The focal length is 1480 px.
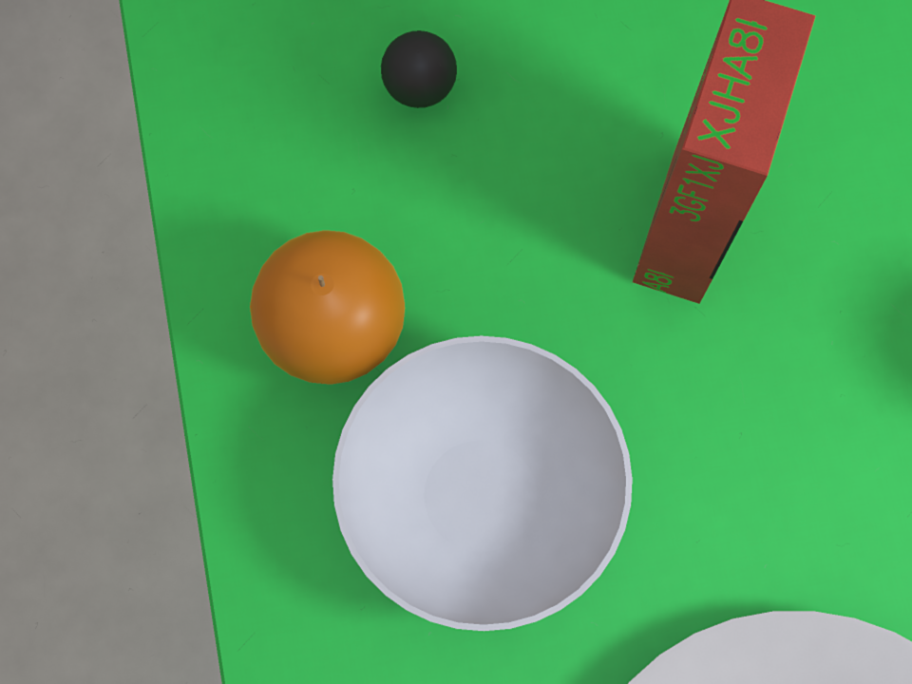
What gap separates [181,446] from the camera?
153.8 cm

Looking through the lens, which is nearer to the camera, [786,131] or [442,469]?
[442,469]

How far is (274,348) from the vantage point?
2.449 feet

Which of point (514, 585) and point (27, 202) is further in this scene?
point (27, 202)

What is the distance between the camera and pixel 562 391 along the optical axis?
0.765m

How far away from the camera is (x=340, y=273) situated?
0.737 metres

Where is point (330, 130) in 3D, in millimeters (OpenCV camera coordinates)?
(-72, -120, 839)

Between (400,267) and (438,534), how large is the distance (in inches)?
5.93

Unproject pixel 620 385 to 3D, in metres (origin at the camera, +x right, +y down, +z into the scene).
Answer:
(0.089, 0.023, 0.797)

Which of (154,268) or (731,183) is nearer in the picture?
(731,183)

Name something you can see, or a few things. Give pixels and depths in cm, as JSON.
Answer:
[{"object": "ball", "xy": [418, 68], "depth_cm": 80.5}]

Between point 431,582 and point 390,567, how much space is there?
0.023m

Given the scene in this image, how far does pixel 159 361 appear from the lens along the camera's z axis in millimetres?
1564

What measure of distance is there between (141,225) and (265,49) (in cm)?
79.2

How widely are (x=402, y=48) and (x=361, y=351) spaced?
7.05 inches

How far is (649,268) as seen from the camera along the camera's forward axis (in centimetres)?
78.5

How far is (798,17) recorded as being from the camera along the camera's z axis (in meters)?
0.661

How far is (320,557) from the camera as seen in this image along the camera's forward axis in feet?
2.522
